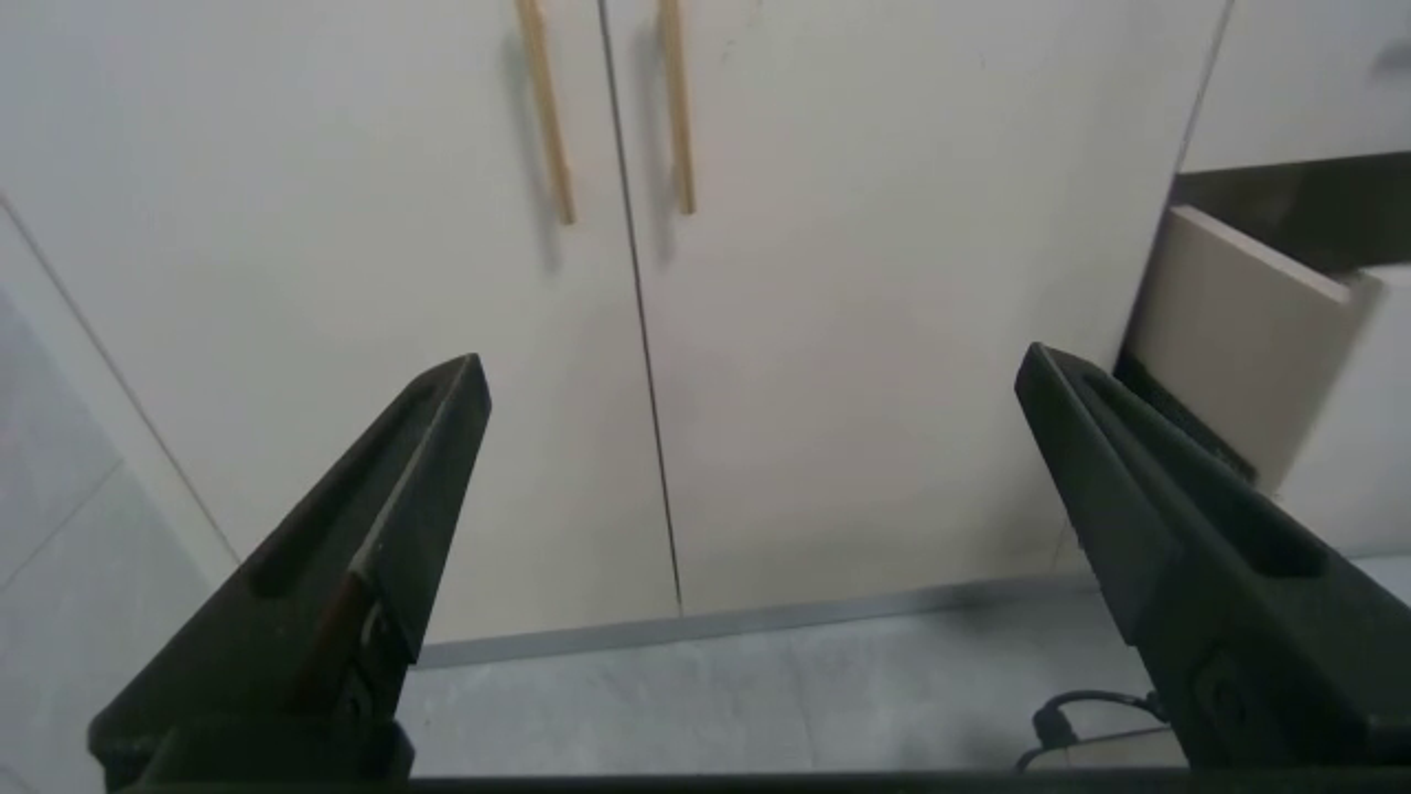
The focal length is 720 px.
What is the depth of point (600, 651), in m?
0.87
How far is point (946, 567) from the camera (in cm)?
78.8
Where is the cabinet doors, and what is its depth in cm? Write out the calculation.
Location: (618, 265)
Endpoints: (92, 339), (632, 271)
Size in pixels = √((632 − 92)² + (339 − 271)²) = 544 px
True size ≈ 41.4 cm
Depth = focal length × true size ÷ size in pixels = 720 × 41.4 ÷ 544 = 54.8 cm
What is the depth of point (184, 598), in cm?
66.8
